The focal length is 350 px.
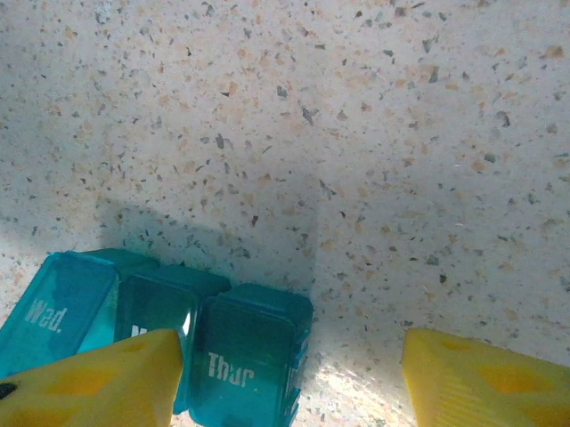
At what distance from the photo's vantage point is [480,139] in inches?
3.69

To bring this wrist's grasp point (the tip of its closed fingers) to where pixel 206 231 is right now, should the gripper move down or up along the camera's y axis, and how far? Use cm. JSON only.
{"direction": "up", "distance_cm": 2.9}

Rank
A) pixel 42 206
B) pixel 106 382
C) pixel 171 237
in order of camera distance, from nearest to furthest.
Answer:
1. pixel 106 382
2. pixel 171 237
3. pixel 42 206

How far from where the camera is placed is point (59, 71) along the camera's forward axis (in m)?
0.14

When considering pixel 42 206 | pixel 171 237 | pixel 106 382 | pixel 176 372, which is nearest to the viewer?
pixel 106 382

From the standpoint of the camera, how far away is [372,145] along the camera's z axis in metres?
0.10

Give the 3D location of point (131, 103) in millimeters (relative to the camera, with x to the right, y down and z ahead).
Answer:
(-58, -43, 130)

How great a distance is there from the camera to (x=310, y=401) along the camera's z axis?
112mm

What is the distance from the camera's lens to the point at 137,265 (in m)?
0.11

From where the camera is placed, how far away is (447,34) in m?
0.10

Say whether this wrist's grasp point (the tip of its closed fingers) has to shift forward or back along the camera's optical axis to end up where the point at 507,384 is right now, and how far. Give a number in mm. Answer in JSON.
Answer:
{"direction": "back", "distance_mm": 21}

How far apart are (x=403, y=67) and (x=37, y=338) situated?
5.19 inches

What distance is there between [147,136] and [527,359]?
0.13 meters

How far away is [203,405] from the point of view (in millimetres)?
101

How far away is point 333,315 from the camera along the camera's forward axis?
0.11 meters

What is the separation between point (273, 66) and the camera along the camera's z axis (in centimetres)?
11.2

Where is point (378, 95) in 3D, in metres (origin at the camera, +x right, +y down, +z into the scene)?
(0.027, -0.036, 0.102)

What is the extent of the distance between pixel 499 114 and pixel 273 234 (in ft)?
0.24

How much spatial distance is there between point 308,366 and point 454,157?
78 millimetres

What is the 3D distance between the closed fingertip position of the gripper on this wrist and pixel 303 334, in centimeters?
0.9

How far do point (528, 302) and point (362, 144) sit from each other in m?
0.06

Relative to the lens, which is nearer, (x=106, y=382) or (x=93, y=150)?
(x=106, y=382)

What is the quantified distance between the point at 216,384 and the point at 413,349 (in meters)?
0.06

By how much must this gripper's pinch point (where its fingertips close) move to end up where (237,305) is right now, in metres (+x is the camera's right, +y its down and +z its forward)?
(-0.015, -0.010, 0.005)

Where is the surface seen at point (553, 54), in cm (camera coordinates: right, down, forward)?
(6.8, -4.1, 8.8)

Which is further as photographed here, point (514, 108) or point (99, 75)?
point (99, 75)

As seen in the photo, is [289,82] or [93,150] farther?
[93,150]
